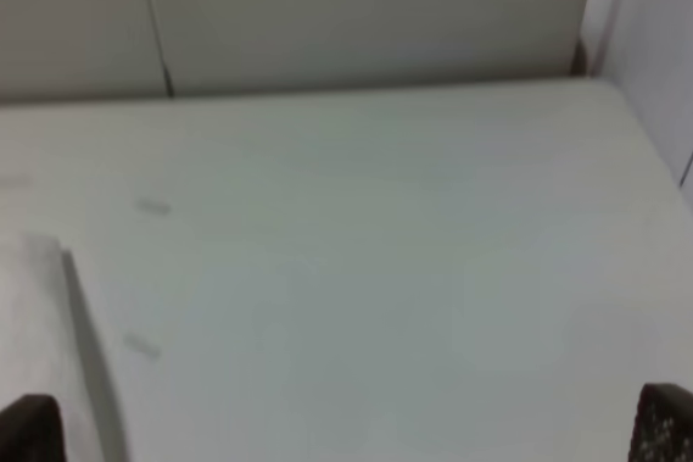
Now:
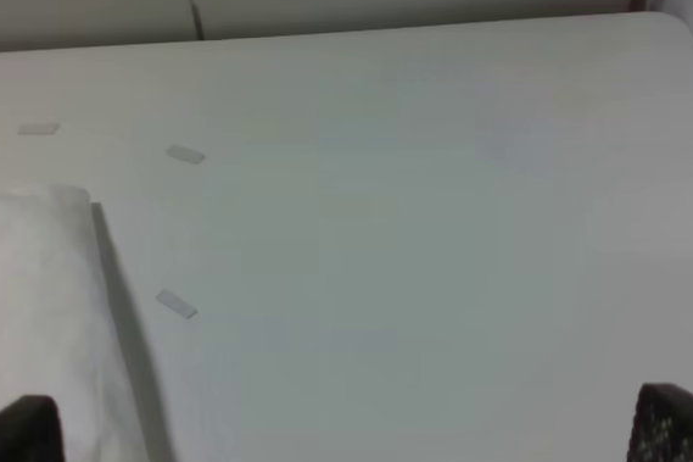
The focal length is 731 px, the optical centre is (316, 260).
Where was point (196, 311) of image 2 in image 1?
[160, 352]
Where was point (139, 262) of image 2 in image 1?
[107, 307]
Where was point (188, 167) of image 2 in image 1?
[155, 217]
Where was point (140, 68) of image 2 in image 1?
[113, 124]
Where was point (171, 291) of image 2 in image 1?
[136, 334]
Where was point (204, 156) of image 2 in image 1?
[171, 207]
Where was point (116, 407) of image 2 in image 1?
[80, 443]
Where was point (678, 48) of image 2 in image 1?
[611, 110]
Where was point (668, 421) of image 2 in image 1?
on the gripper
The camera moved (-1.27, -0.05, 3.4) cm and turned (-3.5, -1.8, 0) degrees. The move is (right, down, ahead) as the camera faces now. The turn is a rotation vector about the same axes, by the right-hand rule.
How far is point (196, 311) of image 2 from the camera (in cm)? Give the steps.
Same point in image 1: (160, 352)
Lens distortion: small
With the camera's turn undone = (160, 352) rotated by (3.5, 1.8, 0) degrees = (185, 307)
Shift in x = 185 - 196 = -11 px
Pixels from centre = 185 - 316 = -131 px
Depth = (focal length * move right - pixels from centre * move ahead) / shift = (731 * (-1.27) - (-131) * 3.4) / (-11) = (-928.37 - (-445.4)) / (-11) = -482.97 / (-11) = 43.9 cm
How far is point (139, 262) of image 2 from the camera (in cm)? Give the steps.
Same point in image 1: (107, 307)
Lens distortion: small
With the camera's turn undone = (107, 307) rotated by (3.5, 1.8, 0) degrees = (132, 262)
Shift in x = 132 - 139 = -7 px, too small to triangulate
Depth by eye ~ 46.3 cm
